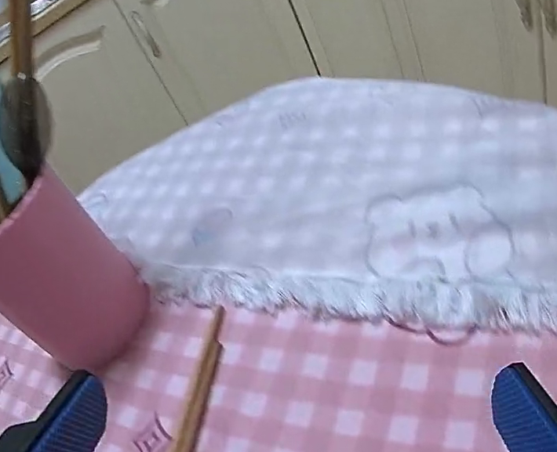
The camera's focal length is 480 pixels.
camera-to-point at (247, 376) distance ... 233 millimetres
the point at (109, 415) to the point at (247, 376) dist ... 88 millimetres
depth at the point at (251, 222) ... 304 millimetres
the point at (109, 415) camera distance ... 247 millimetres
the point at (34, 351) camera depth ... 308 millimetres
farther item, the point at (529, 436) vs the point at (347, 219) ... the point at (347, 219)
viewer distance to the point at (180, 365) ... 253 millimetres
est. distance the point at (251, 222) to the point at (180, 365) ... 100 millimetres
